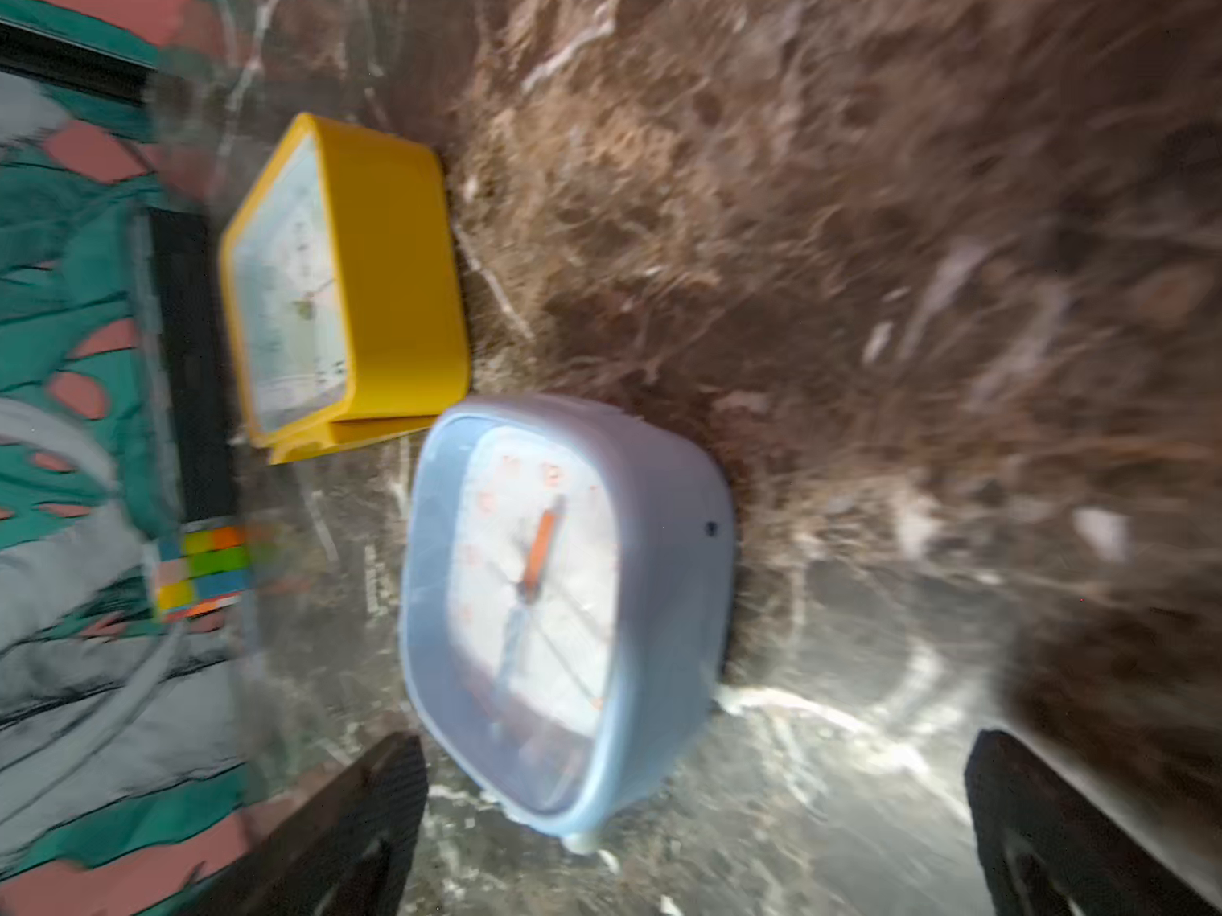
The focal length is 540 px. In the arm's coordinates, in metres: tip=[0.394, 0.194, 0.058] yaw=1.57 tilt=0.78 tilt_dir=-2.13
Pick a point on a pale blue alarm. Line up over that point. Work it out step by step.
Pale blue alarm: pixel (573, 528)
Going straight down, the gripper lands at: (816, 663)
Offset right in the picture ≈ -0.050 m
Offset up in the picture ≈ 0.029 m
Picture right, in the arm's axes = (cos(yaw), sin(yaw)) = (cos(1.57), sin(1.57)) = (0.001, 1.000)
Picture up, in the arm's axes = (-sin(yaw), cos(yaw)) = (-1.000, 0.001)
Move = offset right × picture right + offset up × picture up = -0.050 × (0.001, 1.000) + 0.029 × (-1.000, 0.001) = (-0.029, -0.050) m
New position = tip + move = (0.394, 0.194) + (-0.029, -0.050) = (0.365, 0.144) m
Length of the move = √((-0.029)² + (-0.050)²) = 0.058 m
Lined up already (within 0.02 m)? 0.058 ≥ 0.02, so no
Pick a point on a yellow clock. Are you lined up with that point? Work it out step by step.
Yellow clock: pixel (342, 301)
Going straight down, the gripper lands at: (816, 663)
Offset right in the picture ≈ -0.145 m
Offset up in the picture ≈ 0.089 m
Picture right, in the arm's axes = (cos(yaw), sin(yaw)) = (cos(1.57), sin(1.57)) = (0.001, 1.000)
Picture up, in the arm's axes = (-sin(yaw), cos(yaw)) = (-1.000, 0.001)
Move = offset right × picture right + offset up × picture up = -0.145 × (0.001, 1.000) + 0.089 × (-1.000, 0.001) = (-0.089, -0.145) m
New position = tip + move = (0.394, 0.194) + (-0.089, -0.145) = (0.305, 0.049) m
Length of the move = √((-0.089)² + (-0.145)²) = 0.170 m
Lined up (within 0.02 m)? 0.170 ≥ 0.02, so no
